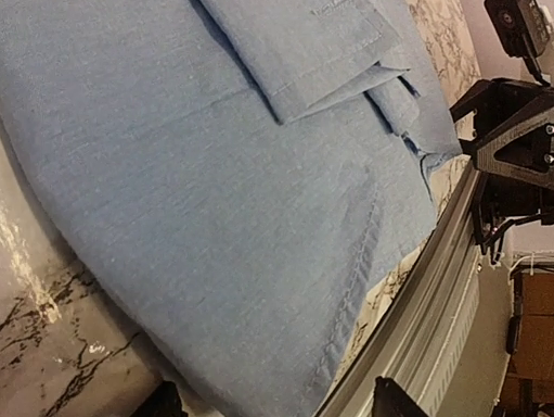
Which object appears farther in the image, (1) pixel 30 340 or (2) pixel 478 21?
(2) pixel 478 21

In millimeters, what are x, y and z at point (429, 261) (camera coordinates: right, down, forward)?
(110, 38, 246)

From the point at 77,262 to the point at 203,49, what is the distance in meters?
0.069

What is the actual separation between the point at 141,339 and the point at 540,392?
10.141ft

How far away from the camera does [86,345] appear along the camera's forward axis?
0.077 meters

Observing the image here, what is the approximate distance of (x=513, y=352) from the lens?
0.607m

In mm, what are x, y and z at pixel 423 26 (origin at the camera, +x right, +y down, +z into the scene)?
(132, -163, 284)

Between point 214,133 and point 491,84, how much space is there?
9.96 inches

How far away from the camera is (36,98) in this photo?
0.069 meters

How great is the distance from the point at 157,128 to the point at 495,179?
16.75 inches

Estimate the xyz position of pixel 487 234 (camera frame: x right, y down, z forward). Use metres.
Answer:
(0.234, 0.028, 0.361)

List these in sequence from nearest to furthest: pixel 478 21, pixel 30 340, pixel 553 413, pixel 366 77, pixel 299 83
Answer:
1. pixel 30 340
2. pixel 299 83
3. pixel 366 77
4. pixel 478 21
5. pixel 553 413

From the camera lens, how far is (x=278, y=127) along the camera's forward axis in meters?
0.110

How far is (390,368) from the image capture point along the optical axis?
197mm

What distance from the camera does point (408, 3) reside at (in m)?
0.264

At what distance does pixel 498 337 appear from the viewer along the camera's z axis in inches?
19.99

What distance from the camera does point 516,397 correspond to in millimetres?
2077

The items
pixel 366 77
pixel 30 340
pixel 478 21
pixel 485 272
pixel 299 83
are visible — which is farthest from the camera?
pixel 478 21

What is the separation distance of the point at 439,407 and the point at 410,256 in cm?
16.9

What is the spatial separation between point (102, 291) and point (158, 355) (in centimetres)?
2.5

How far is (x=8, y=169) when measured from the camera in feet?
0.218

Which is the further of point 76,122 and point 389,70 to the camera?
point 389,70

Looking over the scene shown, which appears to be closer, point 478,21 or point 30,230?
point 30,230
